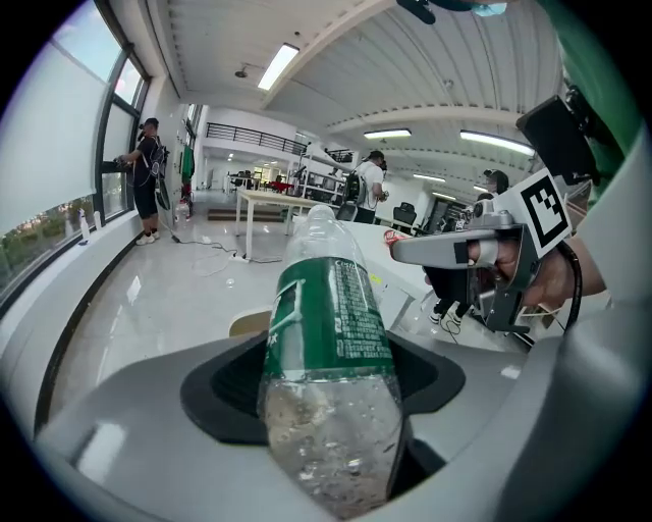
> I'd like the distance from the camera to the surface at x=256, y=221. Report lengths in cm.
330 cm
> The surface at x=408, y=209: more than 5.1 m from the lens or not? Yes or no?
No
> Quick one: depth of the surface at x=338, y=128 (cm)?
333 cm
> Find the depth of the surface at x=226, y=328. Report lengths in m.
0.86 m
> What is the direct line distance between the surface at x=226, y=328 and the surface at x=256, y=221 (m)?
2.93 m
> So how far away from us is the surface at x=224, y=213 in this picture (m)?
2.99 m
